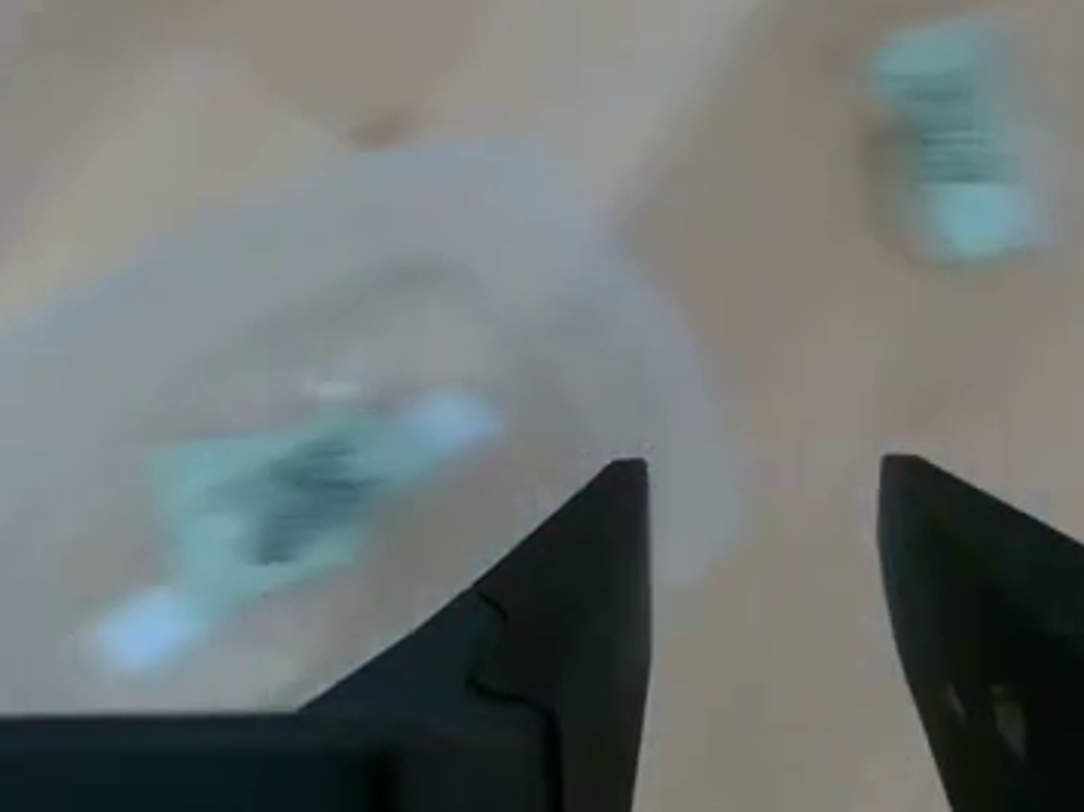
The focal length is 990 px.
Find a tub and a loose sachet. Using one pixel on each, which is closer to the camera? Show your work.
Tub: pixel (343, 416), depth ≈ 20.1 cm
Loose sachet: pixel (951, 141), depth ≈ 24.8 cm
Depths: 20.1 < 24.8
Closer to the camera: tub
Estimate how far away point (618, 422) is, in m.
0.217
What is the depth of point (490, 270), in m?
0.214
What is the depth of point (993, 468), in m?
0.240
